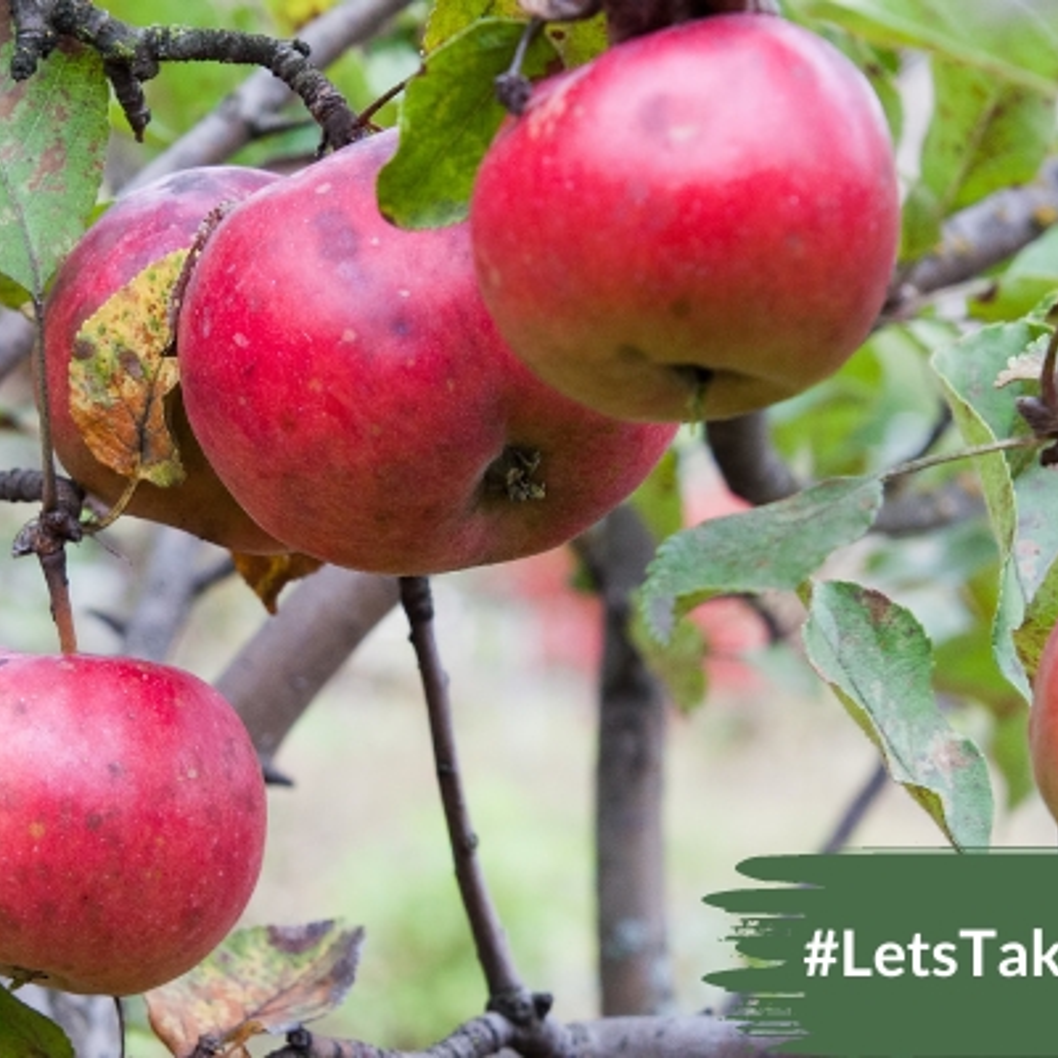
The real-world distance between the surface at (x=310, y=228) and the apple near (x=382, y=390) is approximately 0.029 m.
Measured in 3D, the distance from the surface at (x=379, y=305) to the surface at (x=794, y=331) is 0.089 m.
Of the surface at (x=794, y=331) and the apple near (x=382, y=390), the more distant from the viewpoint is the apple near (x=382, y=390).
